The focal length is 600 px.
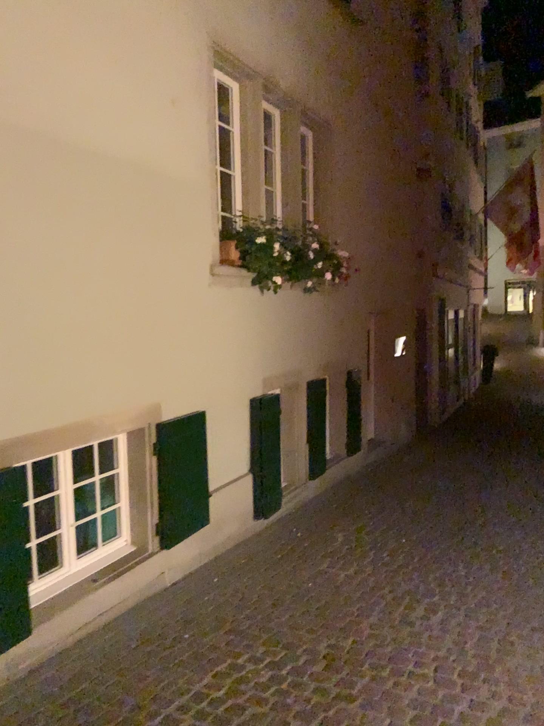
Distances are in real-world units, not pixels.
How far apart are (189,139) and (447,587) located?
350cm

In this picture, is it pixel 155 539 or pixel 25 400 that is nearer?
pixel 25 400

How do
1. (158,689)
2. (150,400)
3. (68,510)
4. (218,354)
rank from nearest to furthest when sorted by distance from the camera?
(158,689)
(68,510)
(150,400)
(218,354)

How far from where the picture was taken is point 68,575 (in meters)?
3.43

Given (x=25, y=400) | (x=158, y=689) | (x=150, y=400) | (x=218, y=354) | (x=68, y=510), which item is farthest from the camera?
(x=218, y=354)

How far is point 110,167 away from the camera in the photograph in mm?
3502

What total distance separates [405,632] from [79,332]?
2.45 m

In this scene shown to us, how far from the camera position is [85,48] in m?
3.27

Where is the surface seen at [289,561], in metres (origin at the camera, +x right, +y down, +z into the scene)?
(0.13, 1.50, 4.39)

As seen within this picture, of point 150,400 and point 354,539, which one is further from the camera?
point 354,539

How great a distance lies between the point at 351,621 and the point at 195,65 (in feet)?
12.5

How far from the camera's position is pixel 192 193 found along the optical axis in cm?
430

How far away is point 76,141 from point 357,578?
10.6 feet

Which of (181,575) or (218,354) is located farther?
(218,354)

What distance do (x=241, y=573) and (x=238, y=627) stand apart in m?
0.78

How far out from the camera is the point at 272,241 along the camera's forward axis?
4852 mm

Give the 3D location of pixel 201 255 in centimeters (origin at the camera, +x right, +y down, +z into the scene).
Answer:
(-51, -73, 441)

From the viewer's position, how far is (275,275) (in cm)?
477

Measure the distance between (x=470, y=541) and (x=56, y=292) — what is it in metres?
3.55

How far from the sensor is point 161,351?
4.02 m

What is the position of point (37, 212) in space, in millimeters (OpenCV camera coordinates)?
(-1163, -707, 3004)

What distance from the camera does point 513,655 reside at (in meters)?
3.16

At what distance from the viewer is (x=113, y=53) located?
346 centimetres
